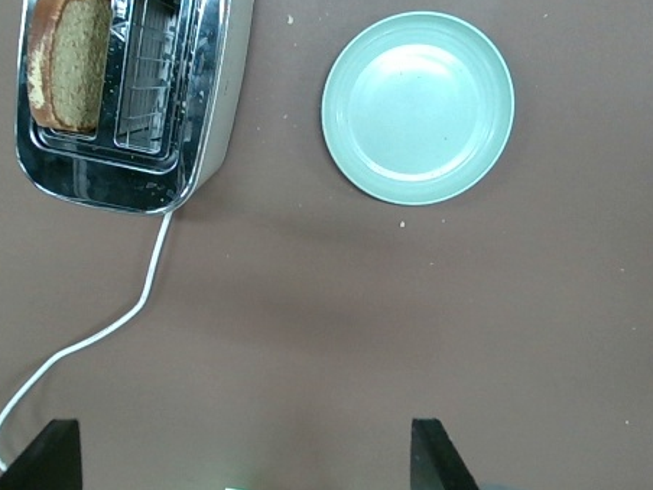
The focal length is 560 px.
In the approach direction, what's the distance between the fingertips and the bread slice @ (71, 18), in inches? 9.7 inches
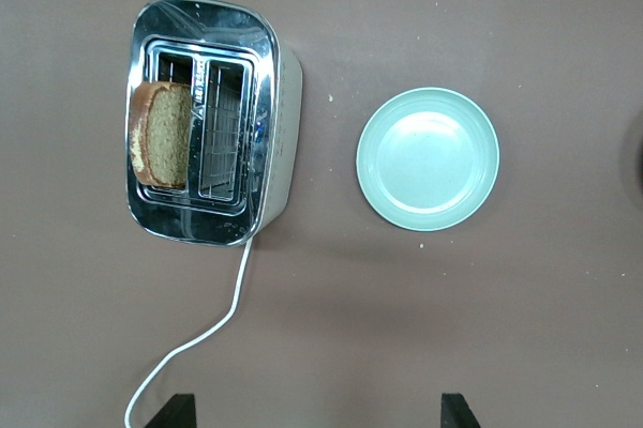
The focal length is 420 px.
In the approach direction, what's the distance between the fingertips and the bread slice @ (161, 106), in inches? 10.0 inches
